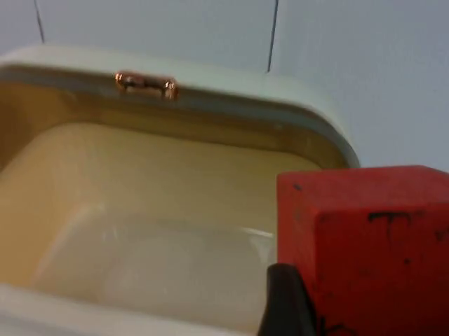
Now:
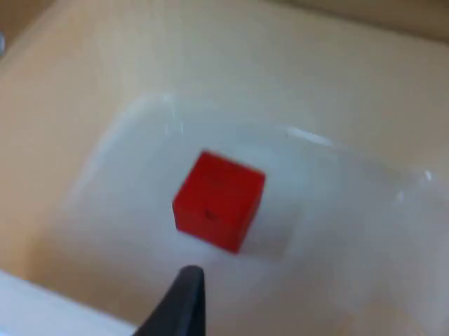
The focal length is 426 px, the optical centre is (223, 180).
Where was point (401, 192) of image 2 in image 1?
[262, 250]
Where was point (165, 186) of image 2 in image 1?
[98, 265]
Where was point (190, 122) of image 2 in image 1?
[116, 222]
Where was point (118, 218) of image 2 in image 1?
[64, 290]
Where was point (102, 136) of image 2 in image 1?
[52, 237]
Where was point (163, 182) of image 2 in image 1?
[97, 263]
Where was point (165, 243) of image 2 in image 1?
[99, 302]
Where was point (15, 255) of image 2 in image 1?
out of view
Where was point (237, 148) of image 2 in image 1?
[150, 235]
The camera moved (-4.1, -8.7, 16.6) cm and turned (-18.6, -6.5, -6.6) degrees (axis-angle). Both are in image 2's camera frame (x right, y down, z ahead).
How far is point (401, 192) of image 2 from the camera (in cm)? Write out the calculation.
Same point in image 1: (262, 250)
Lens distortion: small
Without the rotation = (262, 250) rotated by (18.6, 6.5, 6.6) degrees = (311, 118)
Parallax in x = 311 − 401 = -90 px
Pixels from centre = 311 − 223 = 88 px
Depth = (focal length × move right − pixels from centre × move ahead) / parallax = (426 × (-4.1) − 88 × 16.6) / (-90) = (-1746.6 − 1460.8) / (-90) = -3207.4 / (-90) = 35.6 cm
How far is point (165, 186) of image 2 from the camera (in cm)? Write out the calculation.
Same point in image 1: (98, 265)
Lens distortion: small
Without the rotation = (98, 265) rotated by (18.6, 6.5, 6.6) degrees = (149, 113)
Parallax in y = 113 − 186 = -73 px
Pixels from centre = 113 − 180 = -67 px
Depth = (focal length × move down − pixels from centre × move ahead) / parallax = (426 × (-8.7) − (-67) × 16.6) / (-73) = (-3706.2 − (-1112.2)) / (-73) = -2594 / (-73) = 35.5 cm
